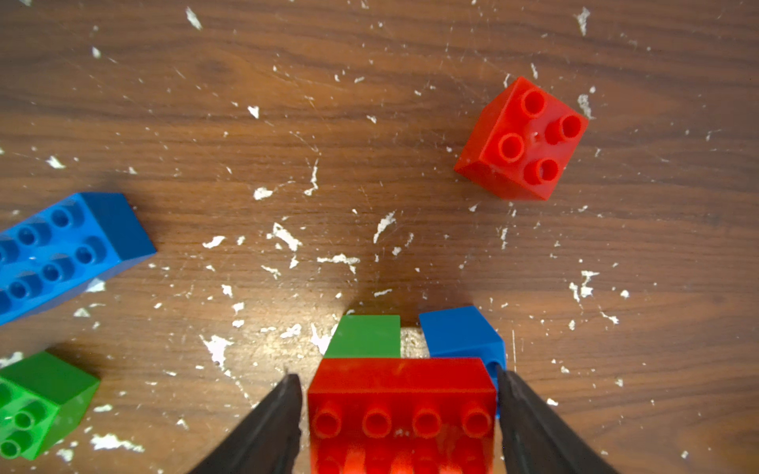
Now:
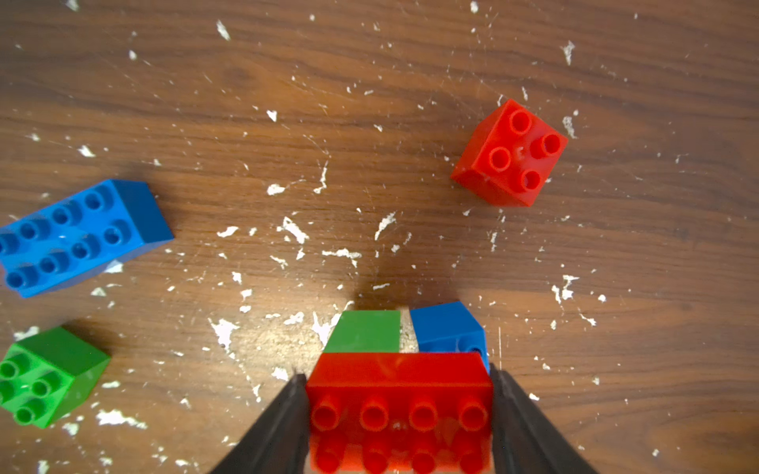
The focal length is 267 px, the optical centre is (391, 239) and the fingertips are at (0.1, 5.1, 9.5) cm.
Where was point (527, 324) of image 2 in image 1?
[543, 326]
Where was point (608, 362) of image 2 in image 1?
[633, 362]
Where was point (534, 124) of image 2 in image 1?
[549, 106]
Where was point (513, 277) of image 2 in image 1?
[527, 276]
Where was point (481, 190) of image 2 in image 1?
[488, 182]
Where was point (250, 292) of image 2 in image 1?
[243, 306]
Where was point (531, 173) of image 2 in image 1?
[548, 162]
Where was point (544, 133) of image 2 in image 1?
[561, 115]
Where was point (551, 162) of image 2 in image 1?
[570, 148]
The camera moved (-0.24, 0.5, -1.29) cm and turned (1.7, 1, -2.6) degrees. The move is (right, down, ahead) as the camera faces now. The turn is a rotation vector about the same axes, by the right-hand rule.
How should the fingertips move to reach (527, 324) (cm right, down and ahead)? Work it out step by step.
In image 1: (543, 326)
Lens distortion: small
Corrected for the turn = (543, 326) rotated by (-1.7, -1, 2.6) degrees = (534, 341)
Disparity in y = 341 - 324 = 17 px
Pixels from centre = 341 - 239 = 102 px
Depth = (focal length * move down - pixels from centre * move ahead) / disparity = (267 * 0.5 - 102 * (-1.29)) / 17 = (133.5 - (-131.58)) / 17 = 265.08 / 17 = 15.6 cm
Right of the camera ~ 8.0 cm
Down from the camera ~ 4.7 cm
From the fingertips = (right, down, depth) - fingertips = (8.0, 4.7, 15.6) - (0.1, 5.1, 9.5) = (7.9, -0.4, 6.1) cm
Would the fingertips close on that exact spot? no
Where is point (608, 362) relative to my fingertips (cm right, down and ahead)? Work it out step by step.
In image 1: (633, 362)
Lens distortion: small
Corrected for the turn = (633, 362) rotated by (-1.7, -1, 2.6) degrees = (622, 381)
Disparity in y = 381 - 362 = 19 px
Pixels from centre = 381 - 239 = 142 px
Depth = (focal length * move down - pixels from centre * move ahead) / disparity = (267 * 0.5 - 142 * (-1.29)) / 19 = (133.5 - (-183.18)) / 19 = 316.68 / 19 = 16.7 cm
Right of the camera ~ 13.6 cm
Down from the camera ~ 7.3 cm
From the fingertips = (right, down, depth) - fingertips = (13.6, 7.3, 16.7) - (0.1, 5.1, 9.5) = (13.5, 2.2, 7.2) cm
Would the fingertips close on that exact spot? no
